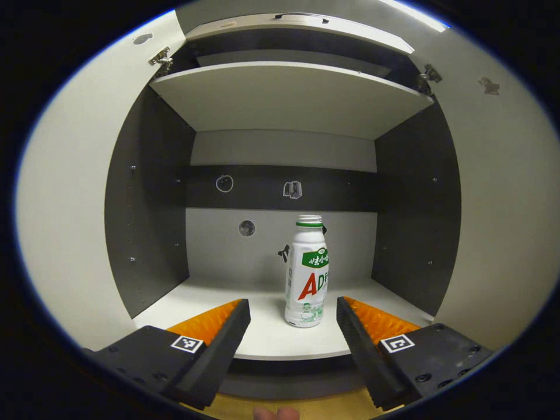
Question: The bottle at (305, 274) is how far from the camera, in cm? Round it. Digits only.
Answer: 24

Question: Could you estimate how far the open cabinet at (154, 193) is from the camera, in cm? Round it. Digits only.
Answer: 29

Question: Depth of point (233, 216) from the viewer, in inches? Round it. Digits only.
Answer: 17

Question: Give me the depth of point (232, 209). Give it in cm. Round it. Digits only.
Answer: 44

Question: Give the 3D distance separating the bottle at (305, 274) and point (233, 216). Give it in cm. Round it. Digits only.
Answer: 26

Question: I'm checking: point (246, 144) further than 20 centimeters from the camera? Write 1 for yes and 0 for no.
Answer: 1

